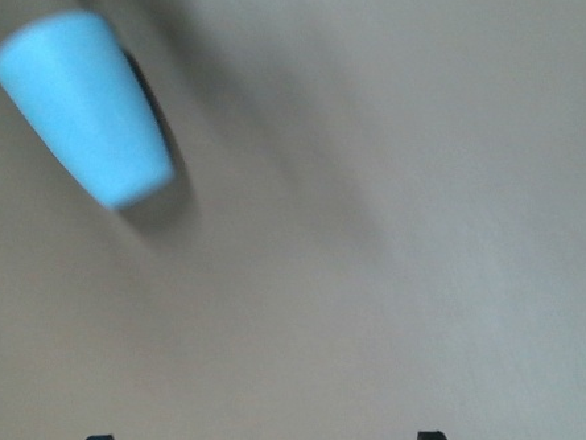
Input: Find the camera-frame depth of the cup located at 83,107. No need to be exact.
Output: approx. 0.32 m
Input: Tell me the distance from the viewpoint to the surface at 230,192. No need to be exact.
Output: approx. 0.36 m
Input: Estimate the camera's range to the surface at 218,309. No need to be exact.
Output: approx. 0.37 m
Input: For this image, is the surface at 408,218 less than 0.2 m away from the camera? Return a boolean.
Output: false
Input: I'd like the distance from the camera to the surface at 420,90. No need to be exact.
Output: approx. 0.34 m
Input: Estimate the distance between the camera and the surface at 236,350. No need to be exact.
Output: approx. 0.37 m
